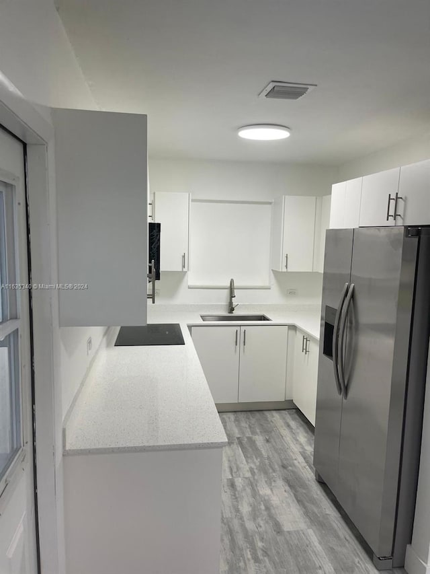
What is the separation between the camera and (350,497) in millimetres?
2328

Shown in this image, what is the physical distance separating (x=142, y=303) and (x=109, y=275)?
18cm

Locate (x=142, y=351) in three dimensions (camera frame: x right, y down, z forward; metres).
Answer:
(-0.53, 0.47, 2.89)

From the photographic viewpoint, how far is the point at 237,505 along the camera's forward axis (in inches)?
99.1

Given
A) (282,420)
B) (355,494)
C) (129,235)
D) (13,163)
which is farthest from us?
(282,420)

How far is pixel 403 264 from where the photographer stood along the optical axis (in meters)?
1.90

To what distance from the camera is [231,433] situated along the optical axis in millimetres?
3451

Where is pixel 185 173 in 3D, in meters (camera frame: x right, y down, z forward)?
(-0.31, -1.17, 4.10)

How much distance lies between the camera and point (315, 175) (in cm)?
430

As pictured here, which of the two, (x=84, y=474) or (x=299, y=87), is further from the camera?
(x=299, y=87)

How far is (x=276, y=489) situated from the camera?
2.68 metres

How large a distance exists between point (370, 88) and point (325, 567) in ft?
8.22

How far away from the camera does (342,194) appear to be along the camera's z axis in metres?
2.93

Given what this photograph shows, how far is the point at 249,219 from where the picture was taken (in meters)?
4.35

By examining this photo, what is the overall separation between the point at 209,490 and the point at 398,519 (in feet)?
3.58

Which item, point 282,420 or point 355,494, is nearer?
point 355,494

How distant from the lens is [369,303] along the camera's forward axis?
2145mm

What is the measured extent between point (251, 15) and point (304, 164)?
117 inches

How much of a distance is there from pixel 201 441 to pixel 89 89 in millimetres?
1917

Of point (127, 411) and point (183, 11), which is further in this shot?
point (127, 411)

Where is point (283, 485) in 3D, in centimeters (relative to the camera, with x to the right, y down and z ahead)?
(47, 137, 272)

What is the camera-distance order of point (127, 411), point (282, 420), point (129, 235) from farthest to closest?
point (282, 420) > point (127, 411) > point (129, 235)

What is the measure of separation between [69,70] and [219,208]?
2693 mm
